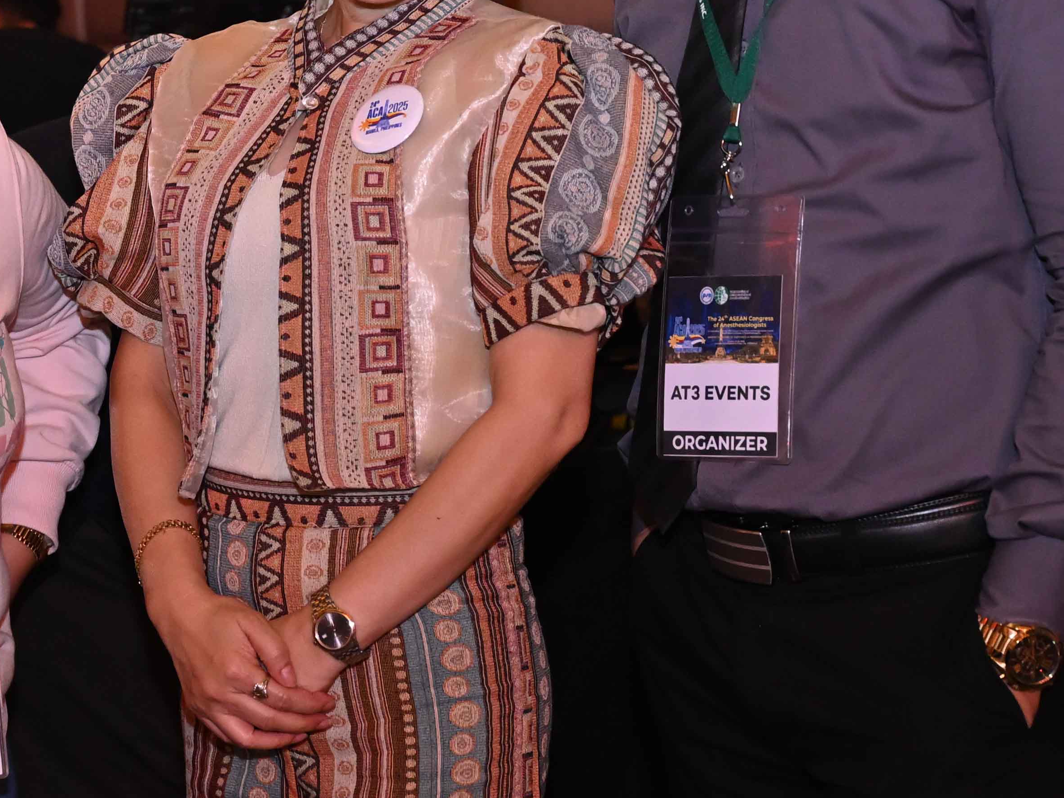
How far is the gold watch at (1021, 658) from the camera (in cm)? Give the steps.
Edge pixels: (985, 649), (1063, 649)
Real span ≈ 5.1 cm
Span in the image = 1063 - 985 = 78 px
Focal length ≈ 3920 px
Depth = focal length · real span / span in the image = 3920 · 5.1 / 78 = 256.3 cm
